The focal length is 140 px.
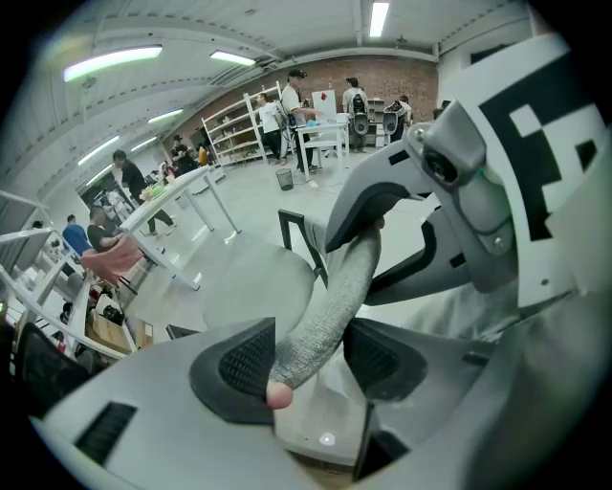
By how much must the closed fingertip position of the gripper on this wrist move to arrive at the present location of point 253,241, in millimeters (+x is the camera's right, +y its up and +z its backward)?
(-548, 102, -1302)

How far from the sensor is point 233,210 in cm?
198.8

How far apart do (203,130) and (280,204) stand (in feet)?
16.820

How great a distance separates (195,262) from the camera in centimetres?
134.9

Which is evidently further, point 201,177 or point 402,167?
point 201,177

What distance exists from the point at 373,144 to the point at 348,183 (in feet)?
14.128

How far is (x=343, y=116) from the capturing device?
5.121 ft

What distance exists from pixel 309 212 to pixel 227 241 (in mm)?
979

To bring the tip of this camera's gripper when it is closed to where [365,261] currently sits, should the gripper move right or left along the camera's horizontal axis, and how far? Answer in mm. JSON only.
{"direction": "right", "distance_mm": 45}

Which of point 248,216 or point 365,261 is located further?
point 248,216

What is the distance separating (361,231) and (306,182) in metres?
2.241

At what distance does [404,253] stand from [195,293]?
5.975 feet

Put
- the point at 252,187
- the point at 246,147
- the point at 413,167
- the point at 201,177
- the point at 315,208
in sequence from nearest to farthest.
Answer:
the point at 413,167 → the point at 201,177 → the point at 315,208 → the point at 252,187 → the point at 246,147

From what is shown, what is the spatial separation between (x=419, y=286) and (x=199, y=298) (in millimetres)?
1456

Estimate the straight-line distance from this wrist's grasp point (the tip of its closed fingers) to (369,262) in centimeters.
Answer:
6.3

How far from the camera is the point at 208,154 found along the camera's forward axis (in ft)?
13.759

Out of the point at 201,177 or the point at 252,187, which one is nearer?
the point at 201,177

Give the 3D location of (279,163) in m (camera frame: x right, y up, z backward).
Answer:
(-0.684, 2.091, -3.283)

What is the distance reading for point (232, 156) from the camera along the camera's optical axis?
4259 mm

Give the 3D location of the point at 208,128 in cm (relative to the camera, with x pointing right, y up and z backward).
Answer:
(-335.5, 403.8, -353.1)

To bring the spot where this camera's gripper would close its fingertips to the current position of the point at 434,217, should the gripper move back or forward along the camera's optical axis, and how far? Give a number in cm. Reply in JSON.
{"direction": "back", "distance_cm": 4.0}

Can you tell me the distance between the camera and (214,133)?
3.729 meters

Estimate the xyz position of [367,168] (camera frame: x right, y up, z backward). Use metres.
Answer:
(0.047, 0.060, -0.099)

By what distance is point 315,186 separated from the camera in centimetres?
198.1

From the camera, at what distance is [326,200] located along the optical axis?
1.702m

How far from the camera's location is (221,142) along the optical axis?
3.882m

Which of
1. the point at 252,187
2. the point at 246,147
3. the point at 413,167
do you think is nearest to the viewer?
the point at 413,167
